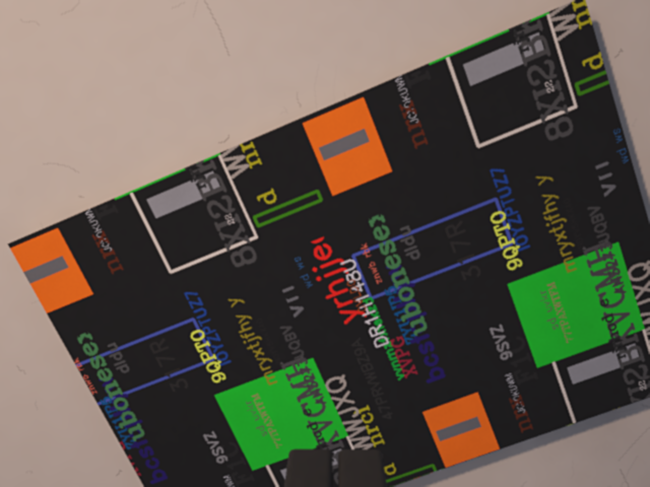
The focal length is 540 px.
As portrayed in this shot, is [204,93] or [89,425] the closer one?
[204,93]

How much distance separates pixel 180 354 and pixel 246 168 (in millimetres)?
78

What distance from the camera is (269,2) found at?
191 millimetres

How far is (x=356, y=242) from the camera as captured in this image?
0.659ft

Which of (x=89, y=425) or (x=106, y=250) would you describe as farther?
(x=89, y=425)

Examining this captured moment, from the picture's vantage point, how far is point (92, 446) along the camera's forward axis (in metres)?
0.233

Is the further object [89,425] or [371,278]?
[89,425]

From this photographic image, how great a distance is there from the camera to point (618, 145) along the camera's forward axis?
7.53 inches

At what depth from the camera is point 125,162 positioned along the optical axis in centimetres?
20.5

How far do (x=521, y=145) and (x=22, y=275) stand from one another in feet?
0.650

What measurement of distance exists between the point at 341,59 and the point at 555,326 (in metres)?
0.129

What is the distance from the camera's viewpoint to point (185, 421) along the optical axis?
21.9 cm

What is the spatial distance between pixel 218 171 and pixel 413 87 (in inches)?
2.97

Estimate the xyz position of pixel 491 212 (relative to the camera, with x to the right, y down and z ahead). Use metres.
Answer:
(0.061, -0.011, 0.197)

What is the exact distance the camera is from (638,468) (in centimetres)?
23.1

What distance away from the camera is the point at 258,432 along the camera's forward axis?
0.220m

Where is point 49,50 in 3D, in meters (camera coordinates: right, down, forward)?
(-0.100, -0.070, 0.196)

